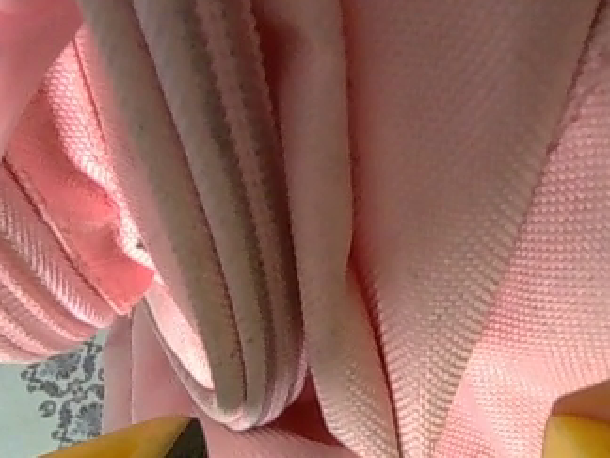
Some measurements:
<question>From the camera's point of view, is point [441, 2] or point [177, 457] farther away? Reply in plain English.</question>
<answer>Point [177, 457], I'd say.</answer>
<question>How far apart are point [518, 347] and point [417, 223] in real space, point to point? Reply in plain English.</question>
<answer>0.020 m or so.</answer>
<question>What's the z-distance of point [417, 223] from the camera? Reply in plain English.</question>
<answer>Its depth is about 0.077 m.</answer>
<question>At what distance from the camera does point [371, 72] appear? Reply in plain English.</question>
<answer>About 0.070 m.</answer>
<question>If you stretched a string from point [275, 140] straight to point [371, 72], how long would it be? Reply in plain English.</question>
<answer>About 0.013 m.</answer>
